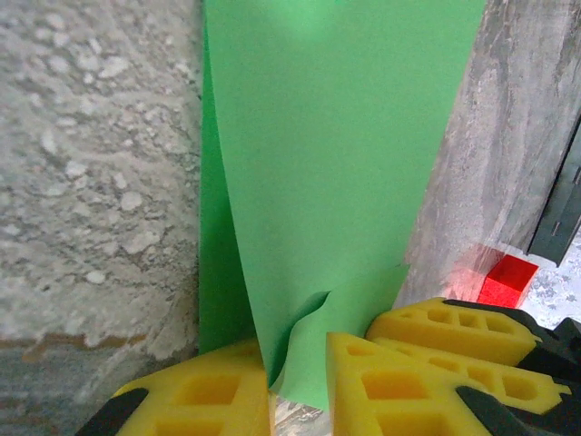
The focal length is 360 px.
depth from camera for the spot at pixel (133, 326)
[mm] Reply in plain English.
Approximately 66 millimetres.
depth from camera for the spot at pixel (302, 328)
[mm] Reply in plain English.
Approximately 104 millimetres.
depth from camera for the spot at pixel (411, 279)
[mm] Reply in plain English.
Approximately 175 millimetres.
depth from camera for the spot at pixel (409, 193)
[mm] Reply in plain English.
Approximately 132 millimetres.
